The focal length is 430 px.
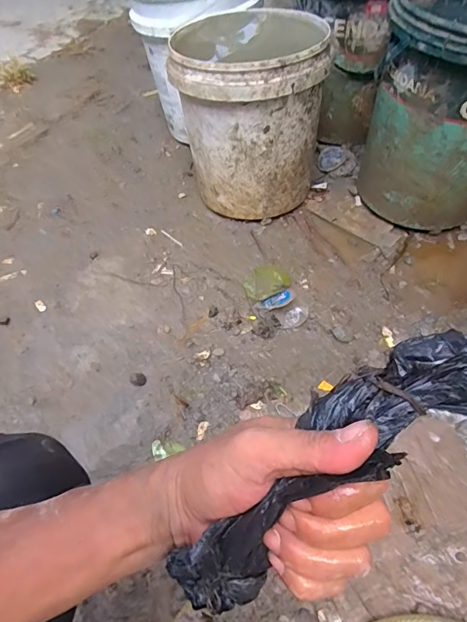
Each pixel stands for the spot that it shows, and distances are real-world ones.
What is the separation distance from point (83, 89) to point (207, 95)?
2.566 ft

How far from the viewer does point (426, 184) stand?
0.825 m

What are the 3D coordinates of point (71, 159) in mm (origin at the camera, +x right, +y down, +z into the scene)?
(-443, -414, 1178)

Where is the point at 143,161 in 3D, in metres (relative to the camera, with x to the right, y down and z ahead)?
(-0.239, -0.399, 1.151)

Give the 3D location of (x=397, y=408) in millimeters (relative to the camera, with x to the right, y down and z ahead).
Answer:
(80, 47, 210)

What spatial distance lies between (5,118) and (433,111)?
1200 mm

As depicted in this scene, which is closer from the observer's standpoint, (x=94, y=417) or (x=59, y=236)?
(x=94, y=417)

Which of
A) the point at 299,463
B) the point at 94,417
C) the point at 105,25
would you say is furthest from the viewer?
the point at 105,25

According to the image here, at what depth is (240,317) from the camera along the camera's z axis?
2.703 feet

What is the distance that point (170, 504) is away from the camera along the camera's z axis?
24.7 cm

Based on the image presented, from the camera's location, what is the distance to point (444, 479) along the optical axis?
2.057 feet

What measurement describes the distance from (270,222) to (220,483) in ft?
2.696

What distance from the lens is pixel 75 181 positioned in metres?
1.114

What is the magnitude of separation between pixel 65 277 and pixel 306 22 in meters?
0.727

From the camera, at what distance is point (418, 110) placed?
73.9cm

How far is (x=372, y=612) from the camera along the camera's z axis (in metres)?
0.532

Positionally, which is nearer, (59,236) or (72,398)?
(72,398)

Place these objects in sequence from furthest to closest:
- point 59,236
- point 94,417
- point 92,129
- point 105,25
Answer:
1. point 105,25
2. point 92,129
3. point 59,236
4. point 94,417

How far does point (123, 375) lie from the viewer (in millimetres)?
755

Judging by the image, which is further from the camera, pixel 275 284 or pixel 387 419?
pixel 275 284

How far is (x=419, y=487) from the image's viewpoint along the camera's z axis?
2.061 feet

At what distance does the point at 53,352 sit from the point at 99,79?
3.311 feet

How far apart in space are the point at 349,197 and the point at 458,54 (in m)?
0.389
